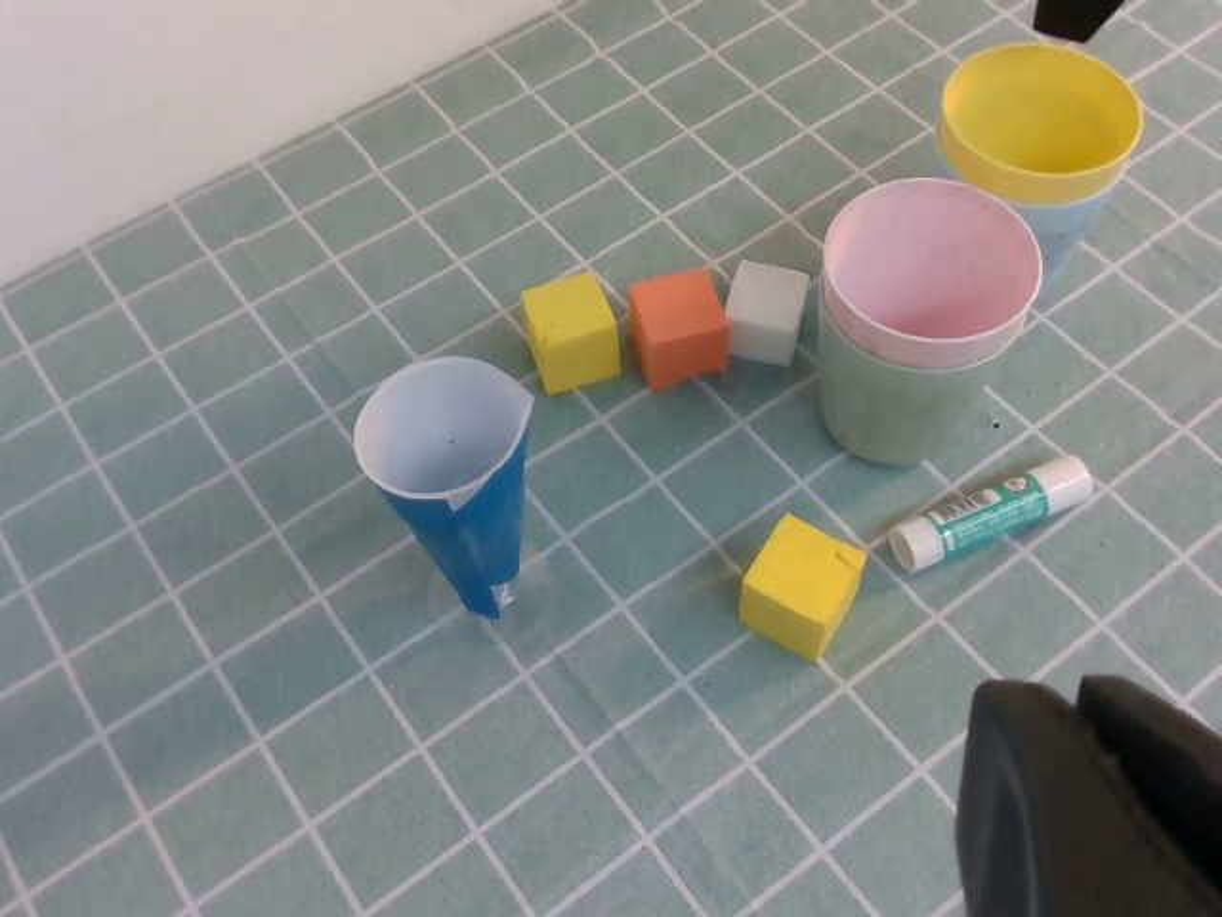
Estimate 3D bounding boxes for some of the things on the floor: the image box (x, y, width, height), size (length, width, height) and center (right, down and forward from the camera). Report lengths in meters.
blue cup: [353, 357, 180, 262], [0.055, 0.052, 0.122], [-0.051, 0.022, 0.421] m
yellow cube: [739, 516, 128, 145], [0.038, 0.037, 0.036], [0.073, 0.053, 0.446] m
orange cube: [630, 269, 99, 123], [0.040, 0.036, 0.038], [0.028, -0.053, 0.516] m
yellow cube: [523, 273, 98, 122], [0.038, 0.036, 0.037], [-0.019, -0.052, 0.518] m

